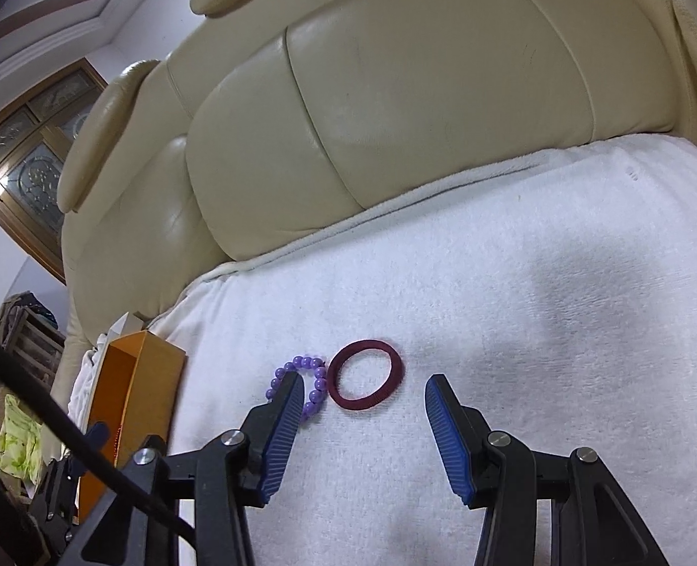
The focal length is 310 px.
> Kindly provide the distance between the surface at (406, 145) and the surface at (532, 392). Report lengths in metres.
0.232m.
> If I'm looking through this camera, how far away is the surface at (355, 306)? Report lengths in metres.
0.242m.
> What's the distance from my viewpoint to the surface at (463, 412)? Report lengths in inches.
3.5in.
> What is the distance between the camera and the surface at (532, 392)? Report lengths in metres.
0.138m.
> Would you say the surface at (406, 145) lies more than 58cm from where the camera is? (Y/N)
N.
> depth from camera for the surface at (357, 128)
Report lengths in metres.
0.269m.
